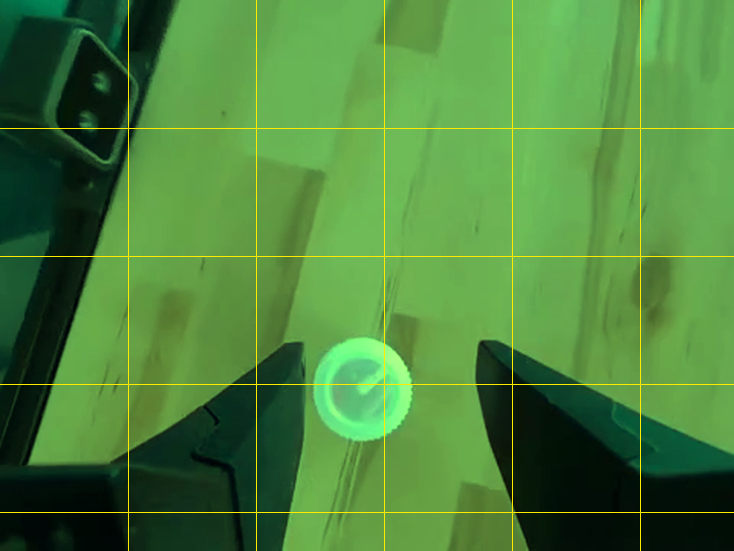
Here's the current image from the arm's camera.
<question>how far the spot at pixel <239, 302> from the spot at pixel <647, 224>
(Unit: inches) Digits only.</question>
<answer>7.4</answer>
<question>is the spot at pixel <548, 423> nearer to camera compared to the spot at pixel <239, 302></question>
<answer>yes</answer>
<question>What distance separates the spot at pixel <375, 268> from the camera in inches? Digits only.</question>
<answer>8.7</answer>
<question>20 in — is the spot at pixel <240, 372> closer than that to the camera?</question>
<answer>yes</answer>
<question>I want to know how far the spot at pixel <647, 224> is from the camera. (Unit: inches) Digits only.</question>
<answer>8.9</answer>
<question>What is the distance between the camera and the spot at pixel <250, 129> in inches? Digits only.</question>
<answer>9.1</answer>
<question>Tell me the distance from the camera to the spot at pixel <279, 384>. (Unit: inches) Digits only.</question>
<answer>3.2</answer>
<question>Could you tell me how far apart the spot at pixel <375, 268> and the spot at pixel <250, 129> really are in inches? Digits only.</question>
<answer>3.5</answer>
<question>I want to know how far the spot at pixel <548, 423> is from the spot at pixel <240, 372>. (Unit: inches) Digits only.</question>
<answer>6.3</answer>
